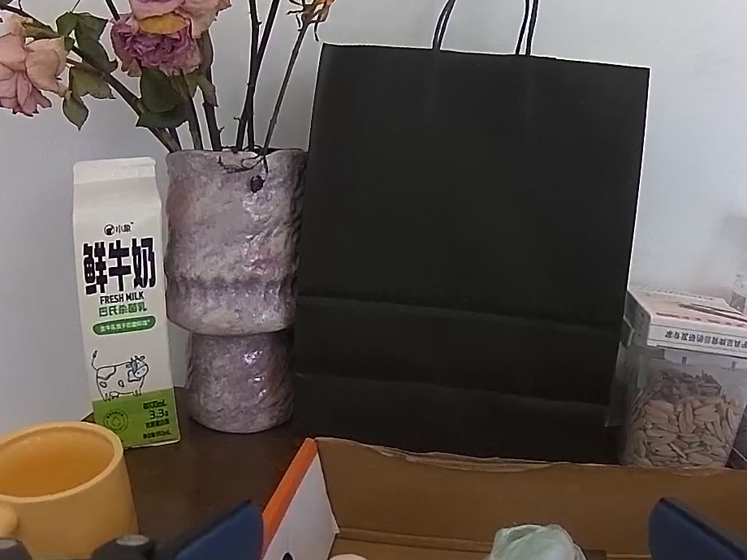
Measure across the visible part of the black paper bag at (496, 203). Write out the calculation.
Real size ≈ 24.7 cm
Endpoints: (307, 184), (633, 217)
Size in the image = √((633 − 307)² + (217 − 184)²) = 328 px
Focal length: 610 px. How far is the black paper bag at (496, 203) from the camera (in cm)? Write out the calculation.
Distance from the camera = focal length × real size ÷ size in the image = 610 × 24.7 ÷ 328 = 45.9 cm
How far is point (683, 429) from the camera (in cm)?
47.2
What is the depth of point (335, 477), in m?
0.363
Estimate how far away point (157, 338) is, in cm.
44.0
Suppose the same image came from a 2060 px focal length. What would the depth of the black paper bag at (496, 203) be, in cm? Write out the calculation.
Distance from the camera = focal length × real size ÷ size in the image = 2060 × 24.7 ÷ 328 = 155.1 cm
